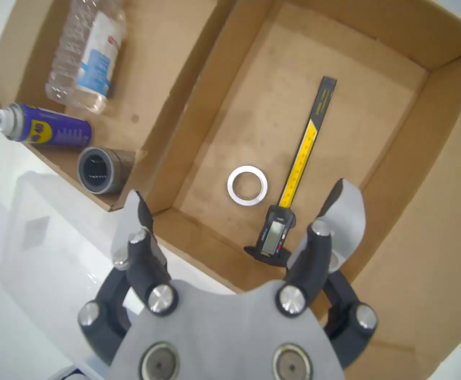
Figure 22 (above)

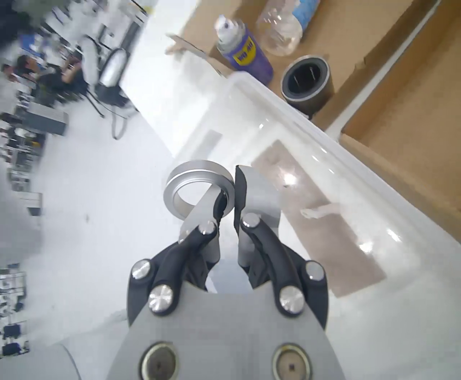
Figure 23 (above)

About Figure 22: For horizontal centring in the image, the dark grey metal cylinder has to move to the right.
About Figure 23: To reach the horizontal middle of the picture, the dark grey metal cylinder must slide left.
